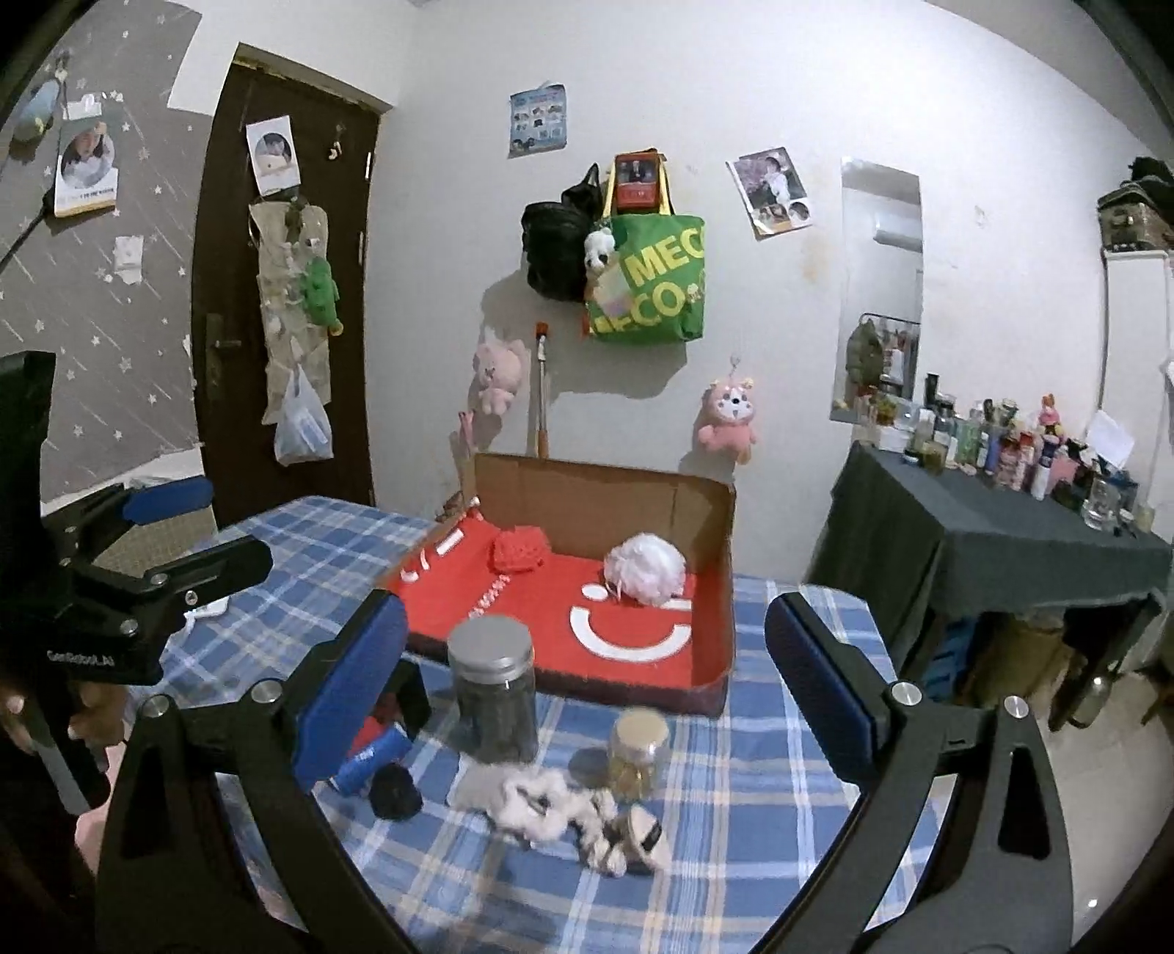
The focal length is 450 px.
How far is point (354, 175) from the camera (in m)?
1.362
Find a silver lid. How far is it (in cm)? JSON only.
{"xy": [491, 641], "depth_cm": 27.8}
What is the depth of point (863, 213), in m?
1.055
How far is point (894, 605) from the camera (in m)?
0.788
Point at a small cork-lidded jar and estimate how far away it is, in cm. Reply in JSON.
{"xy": [637, 751], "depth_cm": 25.0}
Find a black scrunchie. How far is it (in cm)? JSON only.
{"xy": [395, 791], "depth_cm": 24.0}
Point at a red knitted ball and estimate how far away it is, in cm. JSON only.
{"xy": [519, 549], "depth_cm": 57.5}
